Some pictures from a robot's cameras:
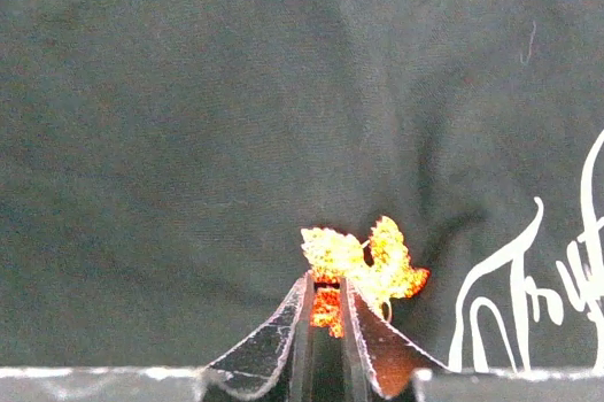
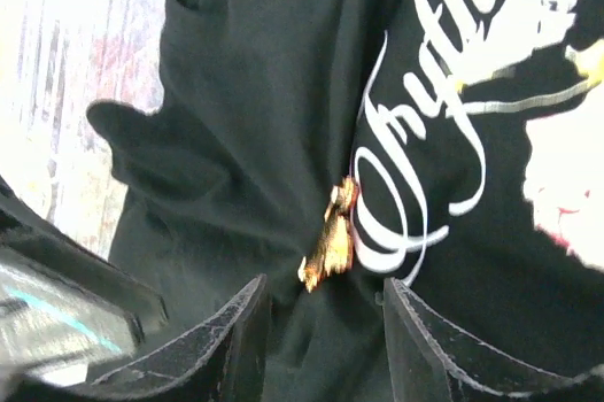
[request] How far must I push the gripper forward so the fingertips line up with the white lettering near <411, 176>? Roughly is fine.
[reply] 3cm
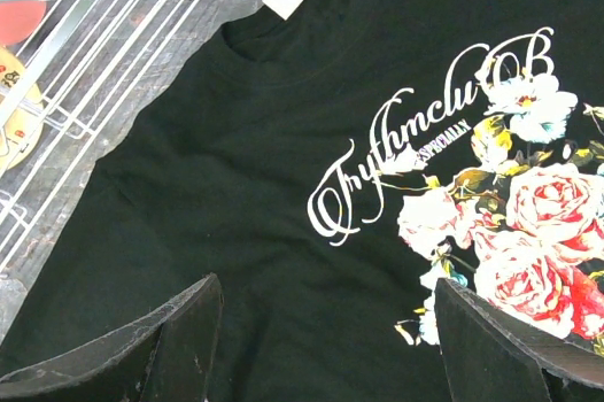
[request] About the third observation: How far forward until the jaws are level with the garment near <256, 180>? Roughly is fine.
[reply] 20cm
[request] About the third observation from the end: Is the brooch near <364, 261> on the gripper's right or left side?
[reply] Right
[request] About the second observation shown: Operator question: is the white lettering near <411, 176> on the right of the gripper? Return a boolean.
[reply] True
